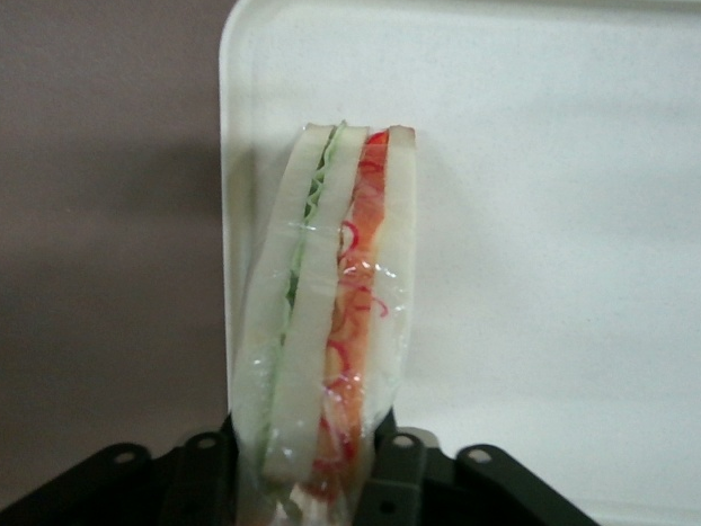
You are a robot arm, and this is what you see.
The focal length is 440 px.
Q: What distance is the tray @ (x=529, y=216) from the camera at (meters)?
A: 0.202 meters
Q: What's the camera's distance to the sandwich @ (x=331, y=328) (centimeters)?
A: 12.0 centimeters
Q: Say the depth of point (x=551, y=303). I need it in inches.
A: 8.4 inches
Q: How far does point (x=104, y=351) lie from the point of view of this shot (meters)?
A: 0.233 meters
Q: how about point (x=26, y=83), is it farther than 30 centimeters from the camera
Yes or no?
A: No
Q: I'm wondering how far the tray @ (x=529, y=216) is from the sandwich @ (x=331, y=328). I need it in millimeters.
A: 126 millimeters
